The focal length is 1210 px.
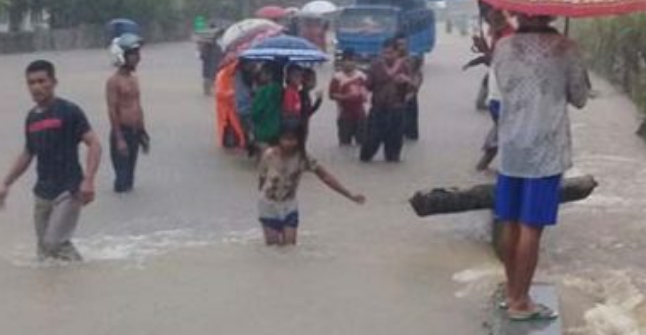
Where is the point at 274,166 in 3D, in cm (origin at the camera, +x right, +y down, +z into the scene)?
(-34, -1, 832)

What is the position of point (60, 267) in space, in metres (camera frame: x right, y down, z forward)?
(-1.72, 0.66, 7.85)

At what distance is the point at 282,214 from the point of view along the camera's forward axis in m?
8.57

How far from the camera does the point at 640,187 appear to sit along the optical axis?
38.8 ft

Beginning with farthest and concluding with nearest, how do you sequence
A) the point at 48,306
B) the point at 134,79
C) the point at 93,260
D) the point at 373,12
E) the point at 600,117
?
the point at 373,12
the point at 600,117
the point at 134,79
the point at 93,260
the point at 48,306

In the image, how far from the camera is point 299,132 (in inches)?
332

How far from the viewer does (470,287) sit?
24.9 ft

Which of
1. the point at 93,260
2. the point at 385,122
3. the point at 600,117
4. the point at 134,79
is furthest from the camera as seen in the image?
the point at 600,117

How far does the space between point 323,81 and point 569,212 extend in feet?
57.6

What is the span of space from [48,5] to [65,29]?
1521mm

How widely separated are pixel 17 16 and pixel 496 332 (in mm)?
37168

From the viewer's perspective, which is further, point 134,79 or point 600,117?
point 600,117

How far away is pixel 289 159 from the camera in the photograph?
833 centimetres

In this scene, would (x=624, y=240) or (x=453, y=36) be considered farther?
(x=453, y=36)

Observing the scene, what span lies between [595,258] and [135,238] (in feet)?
11.1

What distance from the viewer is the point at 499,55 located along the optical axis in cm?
598

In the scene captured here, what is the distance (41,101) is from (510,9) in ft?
10.2

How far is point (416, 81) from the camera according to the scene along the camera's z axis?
1460 cm

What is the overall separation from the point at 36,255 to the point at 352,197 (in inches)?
86.8

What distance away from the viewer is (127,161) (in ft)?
36.6

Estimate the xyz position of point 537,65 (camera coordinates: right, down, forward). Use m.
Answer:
(1.03, -0.49, 5.88)

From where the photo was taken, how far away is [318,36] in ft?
108

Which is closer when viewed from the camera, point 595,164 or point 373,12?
point 595,164
